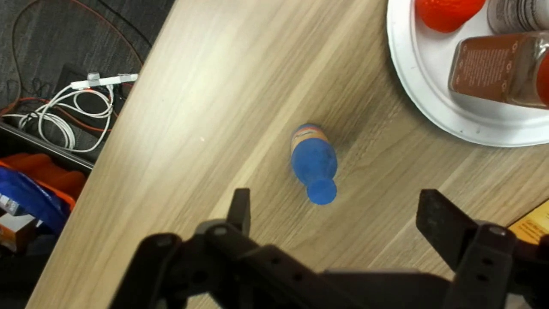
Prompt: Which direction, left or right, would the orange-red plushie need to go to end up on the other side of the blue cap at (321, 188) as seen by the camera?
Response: Left.

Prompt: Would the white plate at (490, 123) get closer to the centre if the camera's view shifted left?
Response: No.

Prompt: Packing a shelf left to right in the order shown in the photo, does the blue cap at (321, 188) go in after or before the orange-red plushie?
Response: Before.

